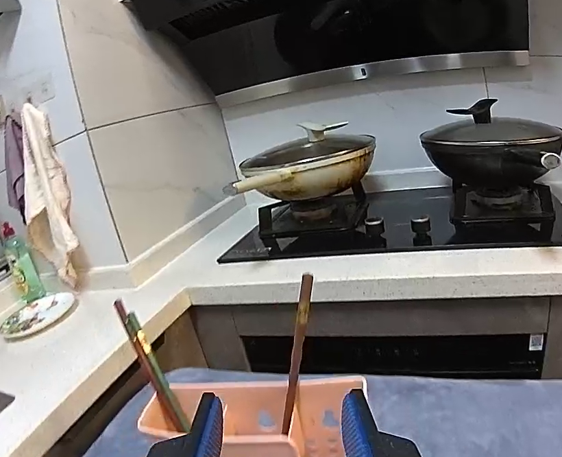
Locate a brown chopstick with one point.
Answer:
(298, 346)

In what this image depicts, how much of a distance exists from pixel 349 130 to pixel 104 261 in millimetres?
758

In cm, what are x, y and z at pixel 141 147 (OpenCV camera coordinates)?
(-32.7, -19.9, 96.1)

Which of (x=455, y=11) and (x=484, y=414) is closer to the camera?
(x=484, y=414)

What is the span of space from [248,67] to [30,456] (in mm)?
1053

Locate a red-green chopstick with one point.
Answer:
(146, 361)

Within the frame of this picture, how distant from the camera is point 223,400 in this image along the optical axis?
1.151 ft

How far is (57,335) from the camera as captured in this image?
2.430 feet

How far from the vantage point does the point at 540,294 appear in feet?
1.934

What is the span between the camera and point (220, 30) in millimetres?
1045

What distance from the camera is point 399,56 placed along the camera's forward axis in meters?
1.021

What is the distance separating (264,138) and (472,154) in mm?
711

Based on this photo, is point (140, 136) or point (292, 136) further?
point (292, 136)

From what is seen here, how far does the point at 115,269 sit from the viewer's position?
0.890 meters

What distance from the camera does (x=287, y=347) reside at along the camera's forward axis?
811 millimetres

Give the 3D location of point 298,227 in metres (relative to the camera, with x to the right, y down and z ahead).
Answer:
(0.040, -0.003, 0.975)

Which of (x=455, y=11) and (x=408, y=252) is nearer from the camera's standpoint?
(x=408, y=252)

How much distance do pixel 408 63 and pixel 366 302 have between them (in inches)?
26.58

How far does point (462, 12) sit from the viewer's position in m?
0.873
